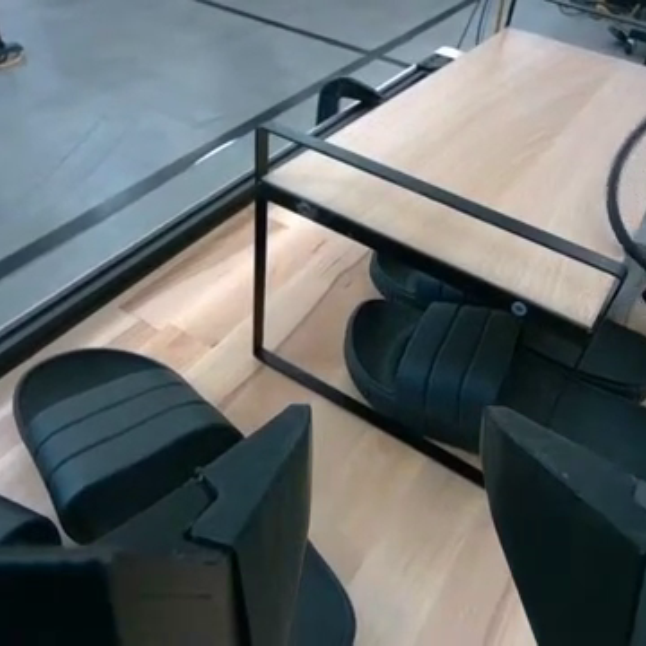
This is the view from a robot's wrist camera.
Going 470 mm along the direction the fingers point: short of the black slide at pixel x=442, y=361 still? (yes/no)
No.
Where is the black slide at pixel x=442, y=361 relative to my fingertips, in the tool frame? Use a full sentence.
It's 52 mm to the right, 96 mm down and 259 mm forward in the gripper's frame.
